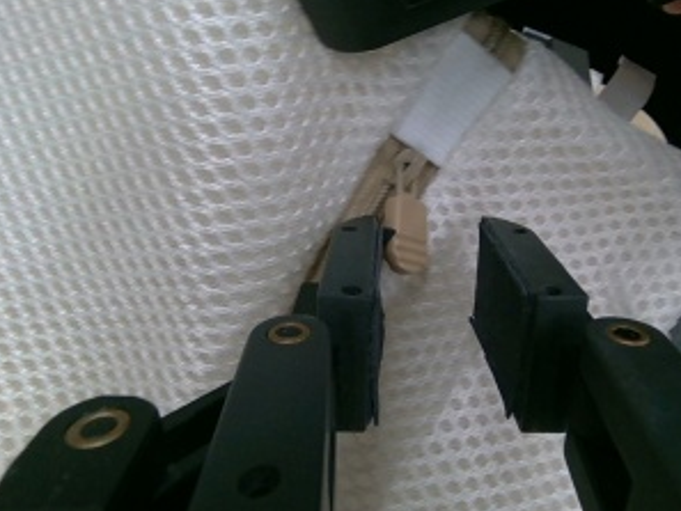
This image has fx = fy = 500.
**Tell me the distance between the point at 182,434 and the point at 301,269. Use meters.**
It comes to 0.060 meters.

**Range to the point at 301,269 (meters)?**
0.120 meters.

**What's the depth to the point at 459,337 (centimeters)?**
Around 13.3 centimeters.

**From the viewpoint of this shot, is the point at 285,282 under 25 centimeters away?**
yes

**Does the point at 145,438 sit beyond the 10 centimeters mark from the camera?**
no

